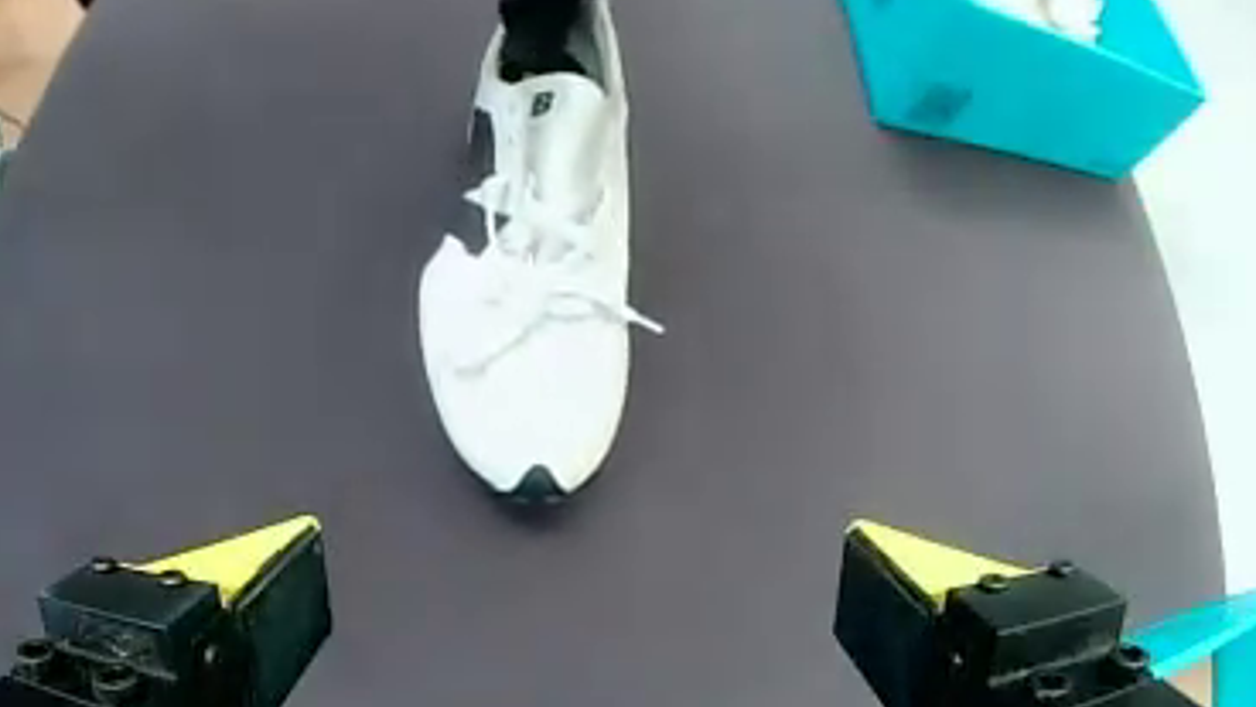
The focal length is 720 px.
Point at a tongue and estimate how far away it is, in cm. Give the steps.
Pixel: (561, 100)
Opposite edges: (559, 76), (559, 206)
Span in pixels = 206 - 76 = 130 px
True span: about 6.7 cm
Distance from the camera = focal length * true span / span in pixels = 720 * 6.7 / 130 = 37.1 cm
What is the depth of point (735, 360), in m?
0.415
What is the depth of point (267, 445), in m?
0.348
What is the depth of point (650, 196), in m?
0.457
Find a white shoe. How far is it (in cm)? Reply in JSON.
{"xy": [523, 312], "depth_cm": 33.1}
